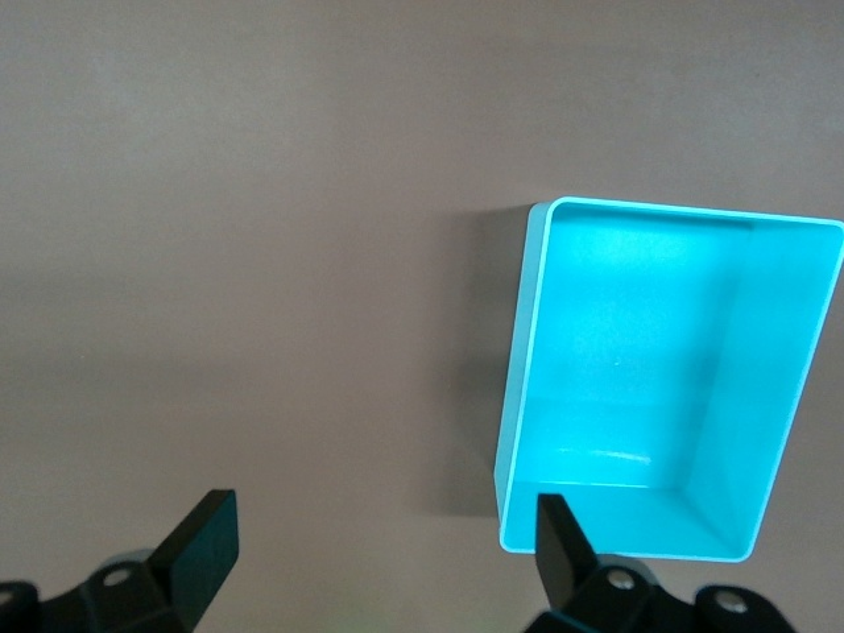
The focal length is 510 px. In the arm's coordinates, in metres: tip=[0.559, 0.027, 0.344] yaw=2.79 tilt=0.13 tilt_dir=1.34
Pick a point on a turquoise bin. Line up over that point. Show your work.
Turquoise bin: pixel (669, 322)
Going straight down, the gripper lands at: (404, 291)
Error right in the image ≈ 0.268 m
Error up in the image ≈ -0.035 m
Image right, in the arm's axes = (cos(yaw), sin(yaw)) = (cos(2.79), sin(2.79)) = (-0.939, 0.344)
Image up, in the arm's axes = (-sin(yaw), cos(yaw)) = (-0.344, -0.939)
Move = error right · image right + error up · image up = 0.268 · (-0.939, 0.344) + (-0.035) · (-0.344, -0.939) = (-0.240, 0.125) m
New position = tip + move = (0.559, 0.027) + (-0.240, 0.125) = (0.319, 0.152) m
Length of the move = √((-0.240)² + 0.125²) = 0.271 m
Lined up already (within 0.02 m)? 0.271 ≥ 0.02, so no
